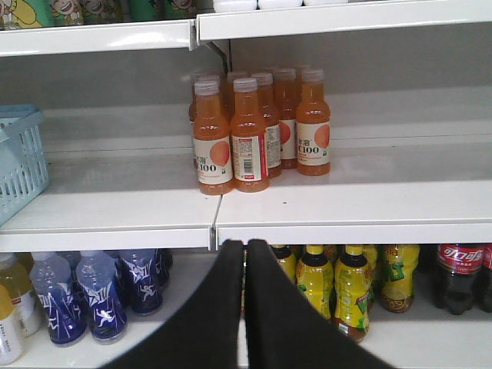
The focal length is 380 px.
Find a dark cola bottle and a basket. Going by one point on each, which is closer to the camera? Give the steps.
Dark cola bottle: at (459, 277), depth: about 73.1 cm
Basket: at (19, 161), depth: about 66.0 cm
Comparison: 66.0 < 73.1
Closer: basket
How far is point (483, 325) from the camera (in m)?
0.736
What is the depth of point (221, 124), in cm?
64.4
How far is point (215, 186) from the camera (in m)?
0.672
